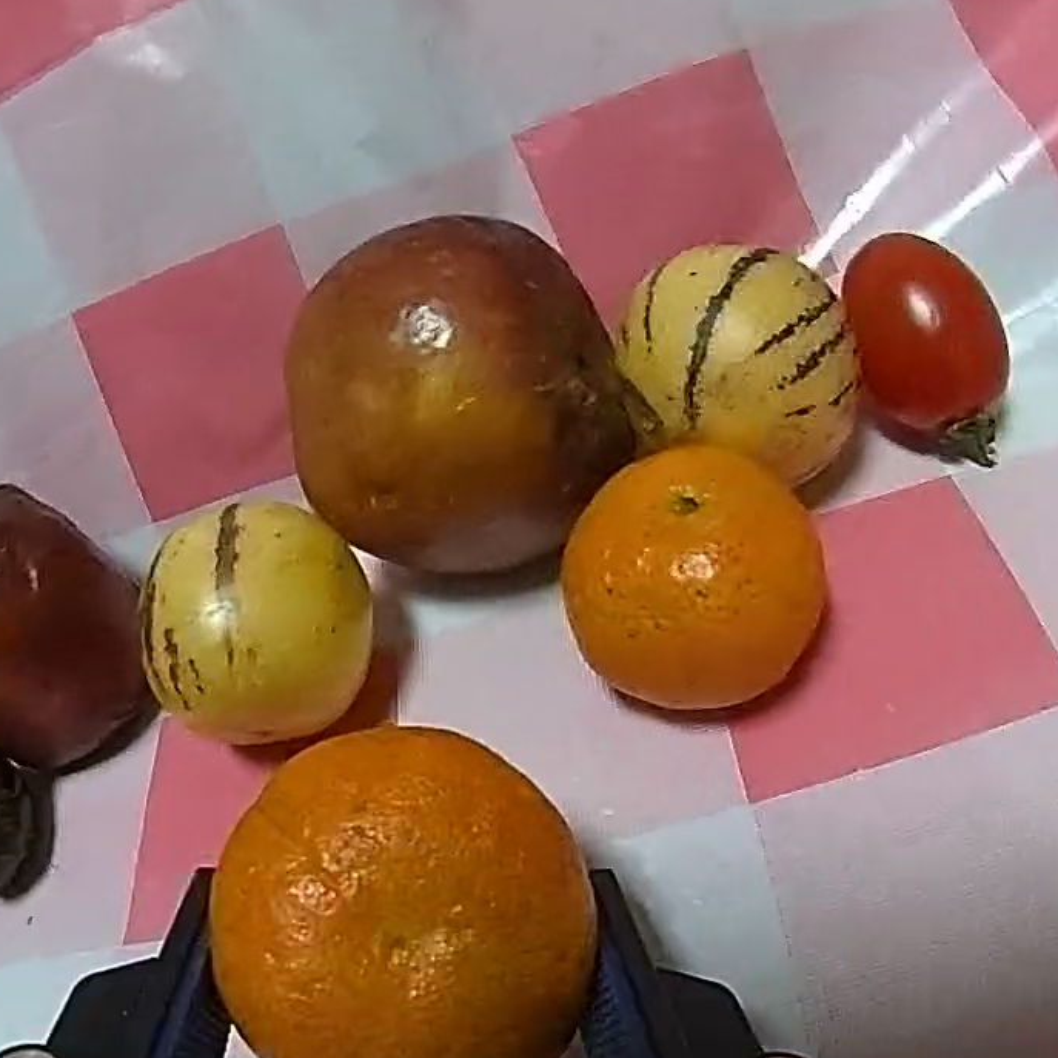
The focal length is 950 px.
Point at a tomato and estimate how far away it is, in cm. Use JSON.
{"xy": [923, 319], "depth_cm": 14.5}
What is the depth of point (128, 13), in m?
0.167
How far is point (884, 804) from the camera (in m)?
0.126
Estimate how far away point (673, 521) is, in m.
0.135
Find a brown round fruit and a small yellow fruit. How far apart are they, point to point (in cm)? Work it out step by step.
Brown round fruit: pixel (461, 408), depth ≈ 15.0 cm
Small yellow fruit: pixel (256, 604), depth ≈ 15.7 cm
Offset across the image ≈ 4.6 cm
Depth offset = 15.7 − 15.0 = 0.7 cm
Total distance = √(offset across the image² + depth offset²) = √(4.6² + 0.7²) = 4.7 cm
